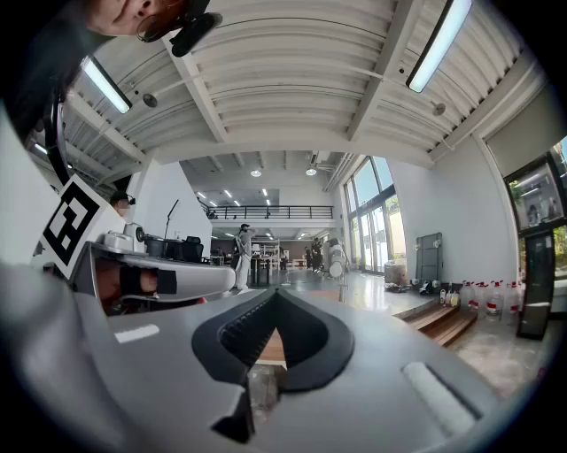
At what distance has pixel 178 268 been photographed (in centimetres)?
7.7

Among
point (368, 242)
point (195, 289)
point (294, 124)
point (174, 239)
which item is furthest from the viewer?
point (368, 242)

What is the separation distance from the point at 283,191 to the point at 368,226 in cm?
448.5

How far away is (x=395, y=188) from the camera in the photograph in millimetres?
2838

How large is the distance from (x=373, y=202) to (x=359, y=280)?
107.53 inches

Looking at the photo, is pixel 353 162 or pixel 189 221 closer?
pixel 189 221

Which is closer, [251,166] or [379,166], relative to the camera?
[379,166]

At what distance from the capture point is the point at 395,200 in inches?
124.49

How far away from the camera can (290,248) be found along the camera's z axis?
7146 mm

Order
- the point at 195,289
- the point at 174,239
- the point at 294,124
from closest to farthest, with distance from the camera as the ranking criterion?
the point at 195,289, the point at 294,124, the point at 174,239

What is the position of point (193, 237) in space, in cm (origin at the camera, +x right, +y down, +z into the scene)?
(-200.3, 35.7, 276.4)

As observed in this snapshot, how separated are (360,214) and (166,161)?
6.336 m

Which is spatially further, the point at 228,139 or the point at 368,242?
the point at 368,242

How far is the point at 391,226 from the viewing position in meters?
3.388

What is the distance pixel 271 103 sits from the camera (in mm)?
1330

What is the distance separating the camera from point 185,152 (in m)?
1.745

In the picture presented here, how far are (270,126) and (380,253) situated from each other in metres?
4.815

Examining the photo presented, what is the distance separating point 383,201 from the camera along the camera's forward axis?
3.667 meters

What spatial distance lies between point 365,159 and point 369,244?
3.313 metres

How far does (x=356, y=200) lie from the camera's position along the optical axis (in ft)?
17.532

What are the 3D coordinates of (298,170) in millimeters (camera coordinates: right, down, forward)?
(1025, -2981, 7314)

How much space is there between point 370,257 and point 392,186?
8.726 feet

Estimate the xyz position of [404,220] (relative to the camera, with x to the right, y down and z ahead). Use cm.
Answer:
(304.8, -3.6, 257.7)
